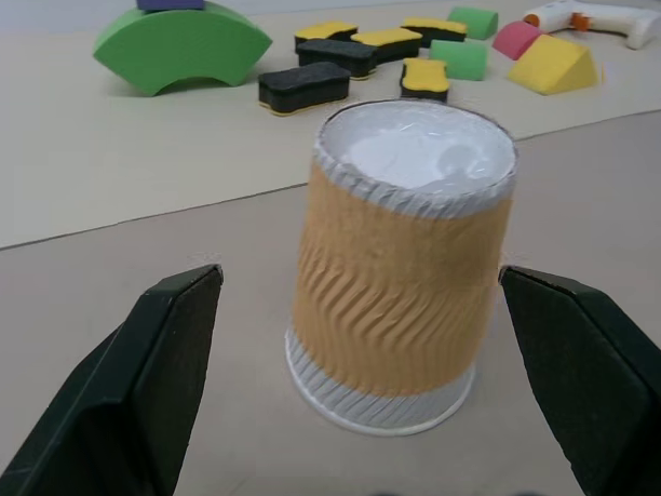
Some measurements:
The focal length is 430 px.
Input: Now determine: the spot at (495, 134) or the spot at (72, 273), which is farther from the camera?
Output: spot at (72, 273)
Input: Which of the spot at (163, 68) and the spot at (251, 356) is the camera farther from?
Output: spot at (163, 68)
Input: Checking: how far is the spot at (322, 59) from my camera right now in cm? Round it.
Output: 37
